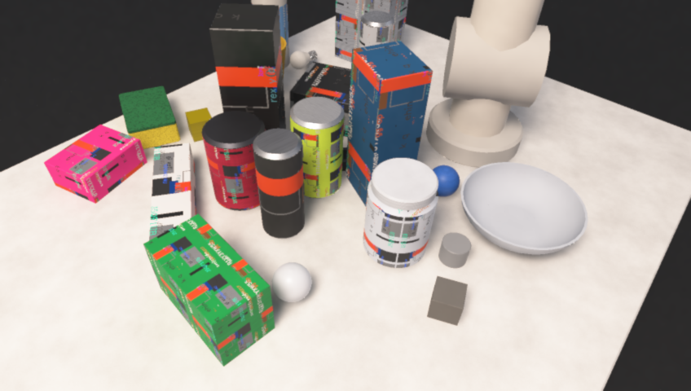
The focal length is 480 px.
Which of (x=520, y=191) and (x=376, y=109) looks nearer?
(x=376, y=109)

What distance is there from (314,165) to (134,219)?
0.24 meters

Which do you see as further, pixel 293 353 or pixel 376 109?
pixel 376 109

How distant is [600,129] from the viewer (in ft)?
2.59

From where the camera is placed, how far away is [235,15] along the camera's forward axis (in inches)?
22.48

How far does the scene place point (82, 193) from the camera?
0.62 m

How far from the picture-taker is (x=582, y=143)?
75.8 centimetres

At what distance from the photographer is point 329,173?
0.62 metres

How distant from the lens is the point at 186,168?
0.62 metres

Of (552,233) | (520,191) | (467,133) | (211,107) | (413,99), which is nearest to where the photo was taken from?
(413,99)

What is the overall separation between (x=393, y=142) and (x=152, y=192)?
29.9cm

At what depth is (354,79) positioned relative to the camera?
565 millimetres

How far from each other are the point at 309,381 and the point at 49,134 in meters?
1.95

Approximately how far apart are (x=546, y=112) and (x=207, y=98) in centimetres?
57.3

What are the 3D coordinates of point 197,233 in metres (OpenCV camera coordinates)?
(-0.152, 0.039, 0.495)

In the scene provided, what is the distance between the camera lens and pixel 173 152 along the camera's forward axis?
0.65m

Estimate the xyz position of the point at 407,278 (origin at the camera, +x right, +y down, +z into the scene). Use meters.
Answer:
(0.072, 0.096, 0.559)
